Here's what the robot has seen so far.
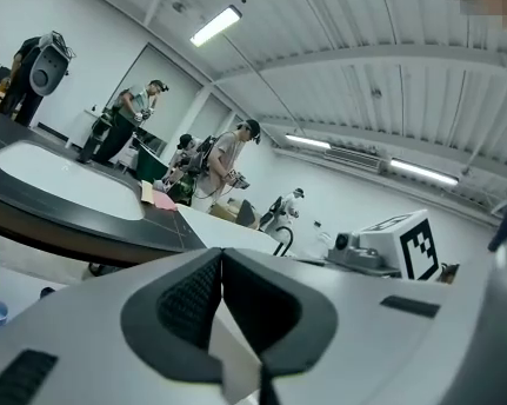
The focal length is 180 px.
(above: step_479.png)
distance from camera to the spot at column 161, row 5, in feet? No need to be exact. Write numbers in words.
Five feet.
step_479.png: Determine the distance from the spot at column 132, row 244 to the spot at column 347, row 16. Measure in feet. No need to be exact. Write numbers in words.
Eight feet.
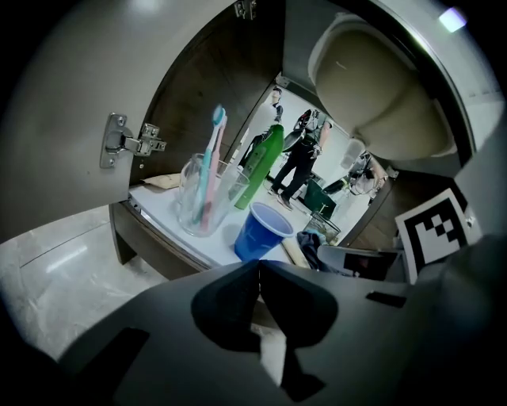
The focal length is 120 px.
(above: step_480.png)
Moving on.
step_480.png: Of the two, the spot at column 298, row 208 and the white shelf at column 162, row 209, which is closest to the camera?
The white shelf at column 162, row 209.
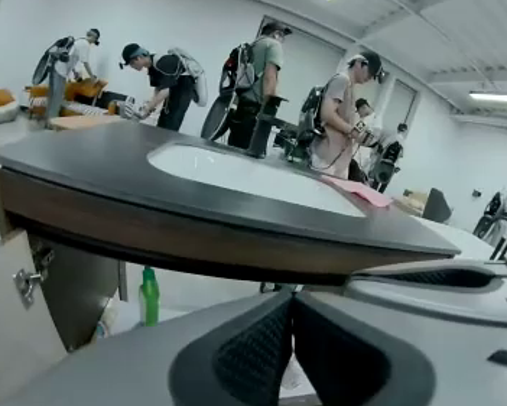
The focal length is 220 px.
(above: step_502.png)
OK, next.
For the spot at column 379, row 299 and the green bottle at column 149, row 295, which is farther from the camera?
The green bottle at column 149, row 295.
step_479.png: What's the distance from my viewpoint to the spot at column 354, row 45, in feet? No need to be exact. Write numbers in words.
Five feet.
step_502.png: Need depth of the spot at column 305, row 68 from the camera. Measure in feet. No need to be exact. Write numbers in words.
Eleven feet.
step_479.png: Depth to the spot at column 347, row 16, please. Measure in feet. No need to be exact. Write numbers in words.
Four feet.
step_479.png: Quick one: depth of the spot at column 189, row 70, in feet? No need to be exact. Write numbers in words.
Ten feet.
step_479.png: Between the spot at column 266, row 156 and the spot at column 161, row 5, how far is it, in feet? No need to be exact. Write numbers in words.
Fifteen feet.
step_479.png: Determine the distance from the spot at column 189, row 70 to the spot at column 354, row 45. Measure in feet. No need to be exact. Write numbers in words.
Eleven feet.
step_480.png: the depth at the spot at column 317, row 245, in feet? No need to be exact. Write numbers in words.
One foot.
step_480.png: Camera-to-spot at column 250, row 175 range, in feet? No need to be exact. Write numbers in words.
One foot.
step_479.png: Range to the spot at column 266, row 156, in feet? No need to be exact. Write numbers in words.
Eighteen feet.
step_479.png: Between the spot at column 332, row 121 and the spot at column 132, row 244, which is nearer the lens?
The spot at column 132, row 244.
